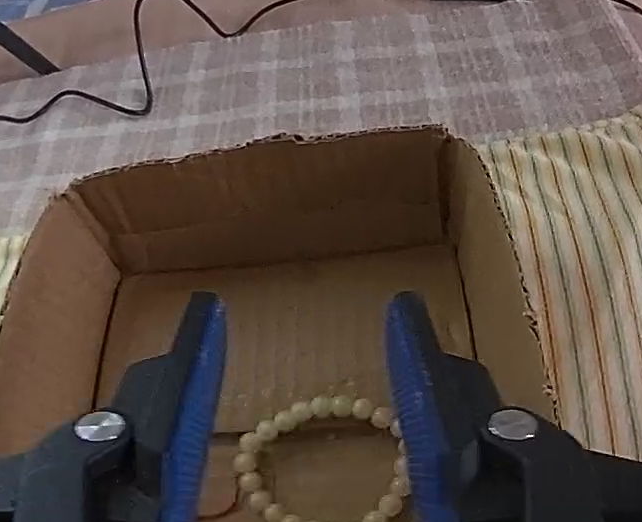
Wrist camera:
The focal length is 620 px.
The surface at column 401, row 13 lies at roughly 14.9 inches from the camera.
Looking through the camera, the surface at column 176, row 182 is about 9.5 inches away.
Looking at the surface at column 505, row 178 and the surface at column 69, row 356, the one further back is the surface at column 505, row 178.
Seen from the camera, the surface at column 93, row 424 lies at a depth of 3.2 inches.
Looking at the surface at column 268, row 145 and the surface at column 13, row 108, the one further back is the surface at column 13, row 108.
